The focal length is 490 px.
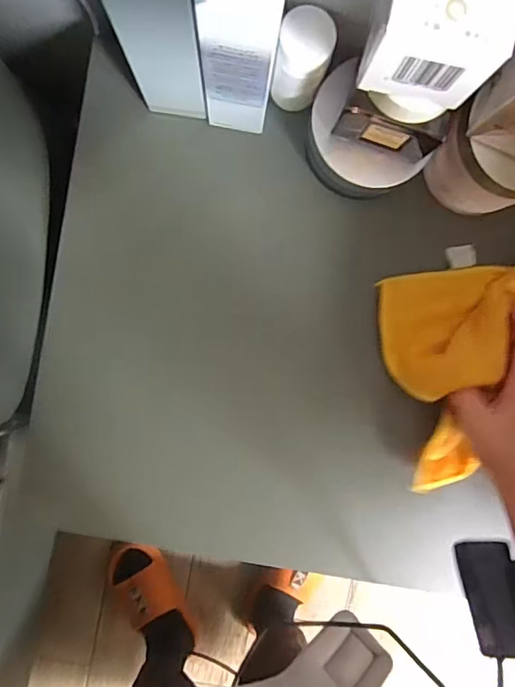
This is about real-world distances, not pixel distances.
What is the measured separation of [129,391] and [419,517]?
27.2cm

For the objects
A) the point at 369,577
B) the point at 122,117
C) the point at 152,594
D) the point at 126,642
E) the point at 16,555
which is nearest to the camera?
the point at 122,117

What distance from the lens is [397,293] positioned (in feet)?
1.31

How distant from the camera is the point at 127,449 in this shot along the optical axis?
1.421ft

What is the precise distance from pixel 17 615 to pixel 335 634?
41.9cm

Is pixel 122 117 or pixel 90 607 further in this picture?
pixel 90 607

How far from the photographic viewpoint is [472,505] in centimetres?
41.6

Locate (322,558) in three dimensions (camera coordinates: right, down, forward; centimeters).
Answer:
(5.7, 19.0, 43.7)

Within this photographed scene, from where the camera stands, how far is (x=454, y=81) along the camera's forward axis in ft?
0.87

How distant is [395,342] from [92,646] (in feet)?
2.88

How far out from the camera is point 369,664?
0.49 metres

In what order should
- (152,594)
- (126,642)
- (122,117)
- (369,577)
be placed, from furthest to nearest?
(126,642) → (152,594) → (369,577) → (122,117)

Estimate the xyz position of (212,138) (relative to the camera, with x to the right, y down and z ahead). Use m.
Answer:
(-0.036, -0.163, 0.395)

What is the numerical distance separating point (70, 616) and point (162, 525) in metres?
0.61

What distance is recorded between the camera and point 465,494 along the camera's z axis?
418 mm

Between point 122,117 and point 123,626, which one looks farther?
point 123,626

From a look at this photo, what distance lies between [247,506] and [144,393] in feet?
0.46

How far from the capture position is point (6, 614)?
0.60 m

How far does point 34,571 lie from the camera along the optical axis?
661mm

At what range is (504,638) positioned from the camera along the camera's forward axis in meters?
0.31

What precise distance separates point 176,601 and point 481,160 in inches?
33.75

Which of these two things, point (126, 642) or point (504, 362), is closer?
point (504, 362)

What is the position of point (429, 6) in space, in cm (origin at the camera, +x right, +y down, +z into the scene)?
(8.0, -15.6, 23.1)
